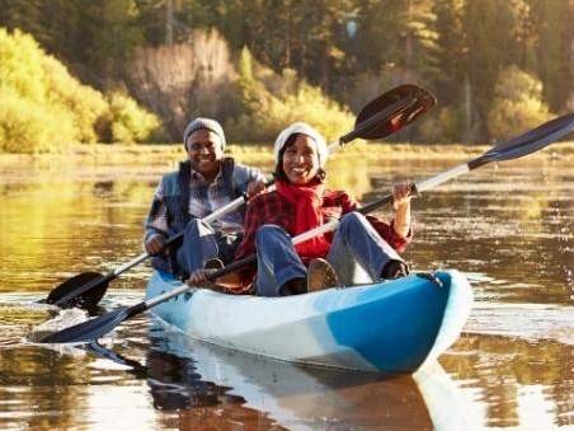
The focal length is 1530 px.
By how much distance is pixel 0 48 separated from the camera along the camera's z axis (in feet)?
169

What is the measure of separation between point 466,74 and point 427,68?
2.19 meters

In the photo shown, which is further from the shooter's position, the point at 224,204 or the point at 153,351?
the point at 224,204

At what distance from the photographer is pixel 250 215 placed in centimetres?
888

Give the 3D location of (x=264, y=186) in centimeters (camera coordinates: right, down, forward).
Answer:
(-15, -19, 1013)

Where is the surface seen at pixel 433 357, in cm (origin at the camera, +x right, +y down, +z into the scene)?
(75, 73, 784)

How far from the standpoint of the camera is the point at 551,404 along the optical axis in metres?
7.11

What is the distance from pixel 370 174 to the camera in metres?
36.0

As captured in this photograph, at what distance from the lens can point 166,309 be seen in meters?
10.2

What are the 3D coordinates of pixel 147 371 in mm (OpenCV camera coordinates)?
(-752, 845, 8247)

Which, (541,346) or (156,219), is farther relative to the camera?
(156,219)

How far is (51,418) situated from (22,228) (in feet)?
39.7

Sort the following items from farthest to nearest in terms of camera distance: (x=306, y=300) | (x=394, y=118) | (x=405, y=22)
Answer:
(x=405, y=22)
(x=394, y=118)
(x=306, y=300)

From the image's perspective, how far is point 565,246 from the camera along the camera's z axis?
15.9 metres

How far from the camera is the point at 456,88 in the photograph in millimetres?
71487

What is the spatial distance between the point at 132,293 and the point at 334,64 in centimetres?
6073

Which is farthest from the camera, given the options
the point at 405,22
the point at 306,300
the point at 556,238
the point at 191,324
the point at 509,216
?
the point at 405,22

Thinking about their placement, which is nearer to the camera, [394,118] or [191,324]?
[191,324]

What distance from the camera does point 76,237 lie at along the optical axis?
57.3 ft

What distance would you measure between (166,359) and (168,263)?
2.06 meters

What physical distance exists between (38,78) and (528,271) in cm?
4045

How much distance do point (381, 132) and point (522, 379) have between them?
433 centimetres

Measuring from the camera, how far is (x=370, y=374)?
796 cm
